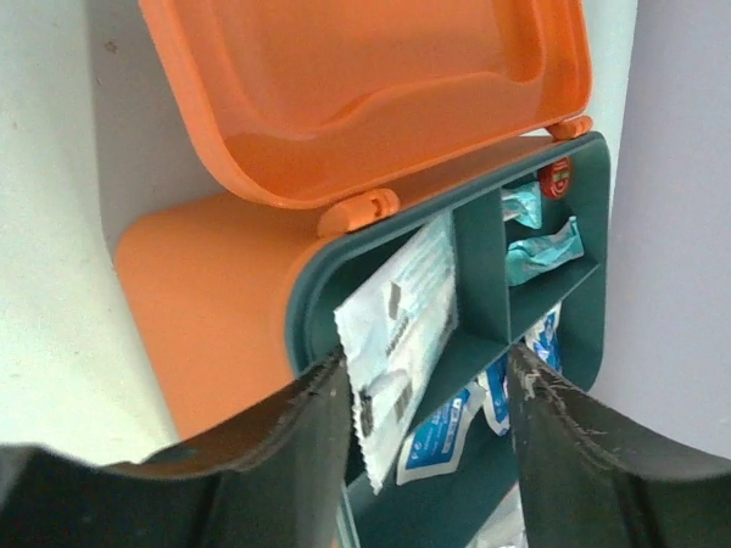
Cutting the photo along a vertical line between the medicine kit at <364, 106> and the packet at <536, 255>, which half, left or right, would the medicine kit at <364, 106> end up in?
left
Were both items moved onto the same ray from the camera without changing their distances, which would be the occluded one, the medicine kit at <364, 106> or the packet at <536, 255>?
the packet
If I put my fingers on the left side of the medicine kit at <364, 106>, from the camera's view, are they between the medicine kit at <364, 106> and the packet at <536, 255>?
no
Pulled directly away from the camera, would the medicine kit at <364, 106> lead the way ahead of the packet at <536, 255>?
no
